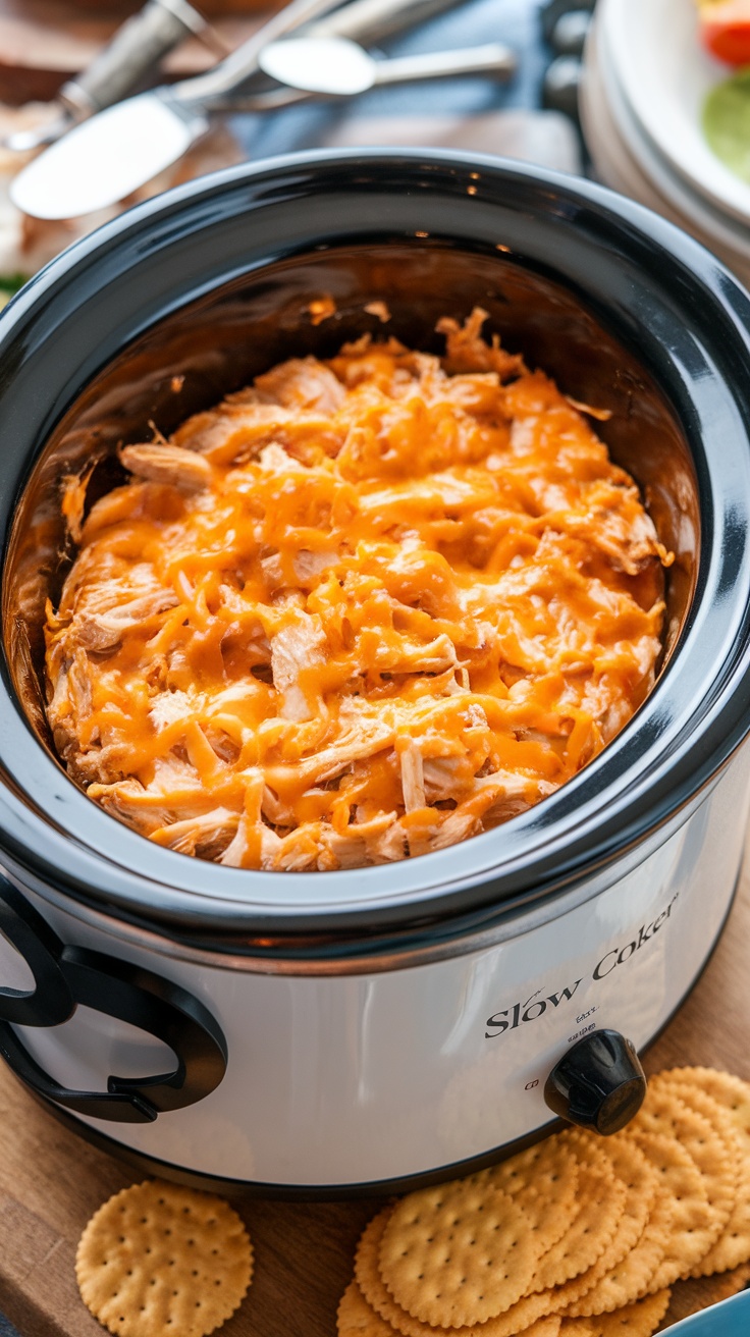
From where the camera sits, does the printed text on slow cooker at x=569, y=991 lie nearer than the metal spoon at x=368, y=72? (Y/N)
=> Y
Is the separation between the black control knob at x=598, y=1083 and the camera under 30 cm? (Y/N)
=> N
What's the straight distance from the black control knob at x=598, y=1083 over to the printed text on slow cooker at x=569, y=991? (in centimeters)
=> about 3.4 cm
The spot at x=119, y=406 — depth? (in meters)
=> about 0.627 m
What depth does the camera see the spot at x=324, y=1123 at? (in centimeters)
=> about 53.6 cm
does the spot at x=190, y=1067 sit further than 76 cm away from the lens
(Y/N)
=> N
